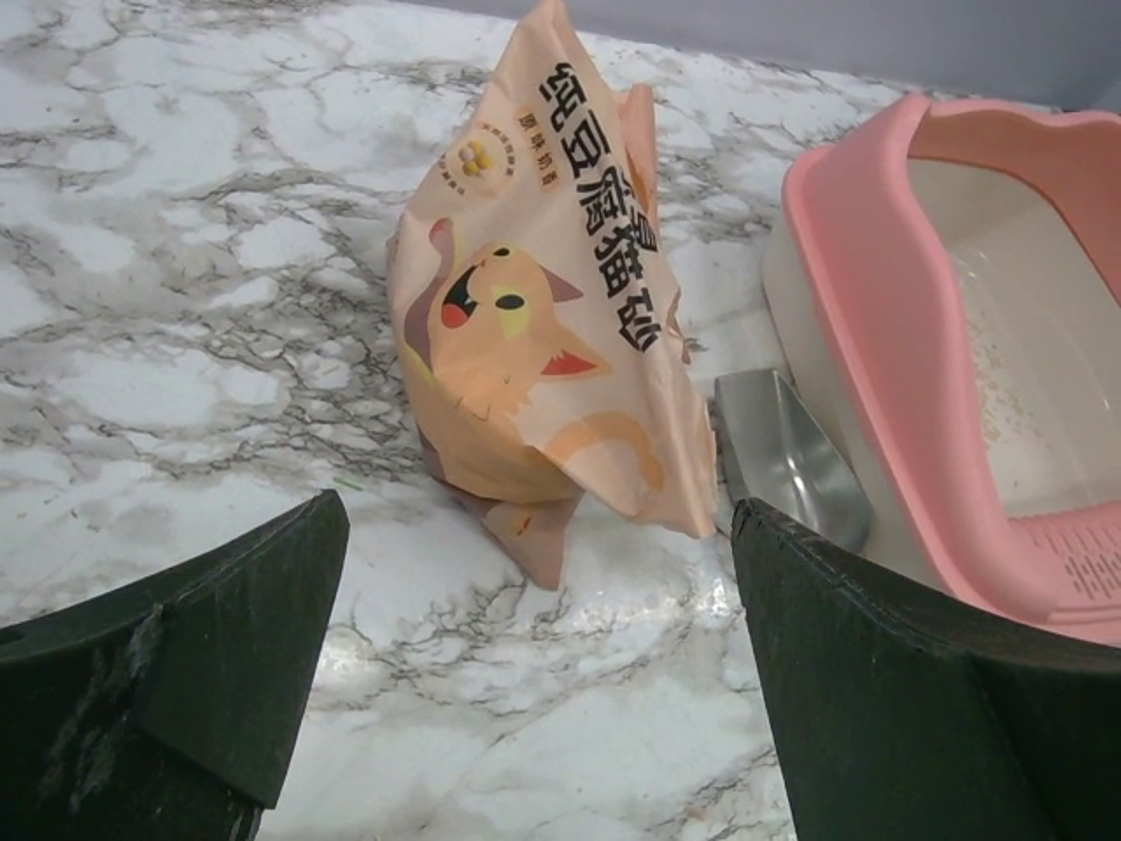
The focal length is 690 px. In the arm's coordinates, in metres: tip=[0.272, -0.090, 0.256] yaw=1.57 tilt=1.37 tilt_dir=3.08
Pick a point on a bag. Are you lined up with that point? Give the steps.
Bag: at (535, 289)
Going straight down, the gripper lands at: (424, 673)
Offset right in the image ≈ 0.026 m
Offset up in the image ≈ 0.158 m
Image right, in the arm's axes = (cos(yaw), sin(yaw)) = (cos(1.57), sin(1.57)) = (0.001, 1.000)
Image up, in the arm's axes = (-sin(yaw), cos(yaw)) = (-1.000, 0.001)
Move = offset right × image right + offset up × image up = 0.026 × (0.001, 1.000) + 0.158 × (-1.000, 0.001) = (-0.158, 0.026) m
Target = tip + move = (0.272, -0.090) + (-0.158, 0.026) = (0.114, -0.064) m
Length of the move = √((-0.158)² + 0.026²) = 0.160 m
Lined up (within 0.02 m)? 0.160 ≥ 0.02, so no
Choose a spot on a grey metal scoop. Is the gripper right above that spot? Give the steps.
Grey metal scoop: at (780, 459)
Going straight down, the gripper lands at: (424, 673)
Offset right in the image ≈ 0.225 m
Offset up in the image ≈ 0.145 m
Image right, in the arm's axes = (cos(yaw), sin(yaw)) = (cos(1.57), sin(1.57)) = (0.001, 1.000)
Image up, in the arm's axes = (-sin(yaw), cos(yaw)) = (-1.000, 0.001)
Move = offset right × image right + offset up × image up = 0.225 × (0.001, 1.000) + 0.145 × (-1.000, 0.001) = (-0.145, 0.225) m
Target = tip + move = (0.272, -0.090) + (-0.145, 0.225) = (0.127, 0.135) m
Length of the move = √((-0.145)² + 0.225²) = 0.268 m
Lined up (within 0.02 m)? 0.268 ≥ 0.02, so no
